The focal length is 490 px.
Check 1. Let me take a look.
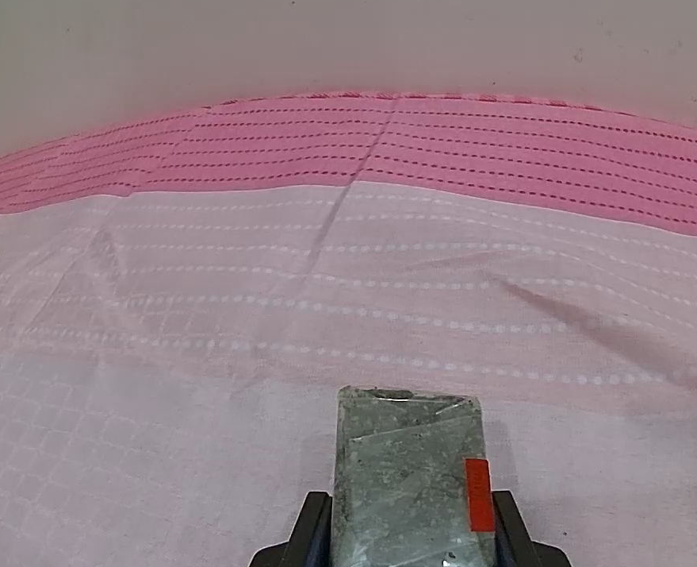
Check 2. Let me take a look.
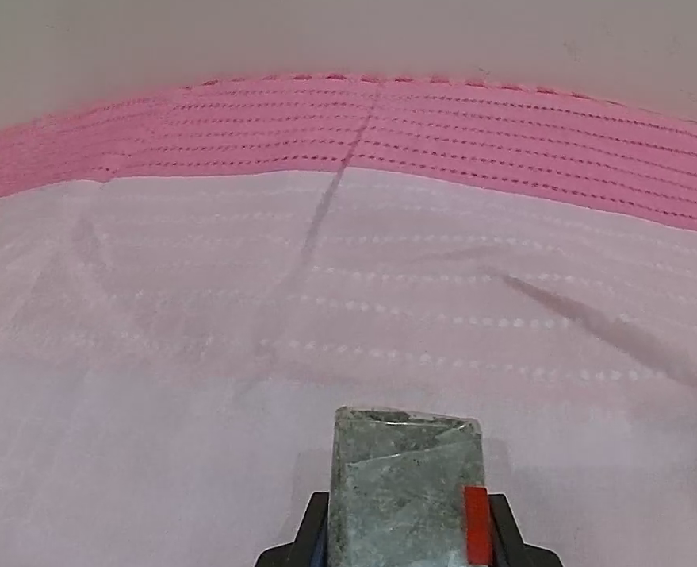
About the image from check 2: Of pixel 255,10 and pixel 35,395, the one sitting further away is pixel 255,10.
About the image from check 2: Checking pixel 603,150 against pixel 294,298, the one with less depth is pixel 294,298.
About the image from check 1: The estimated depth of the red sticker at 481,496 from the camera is 9.4 cm.
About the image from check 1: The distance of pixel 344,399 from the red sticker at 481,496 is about 4.1 cm.
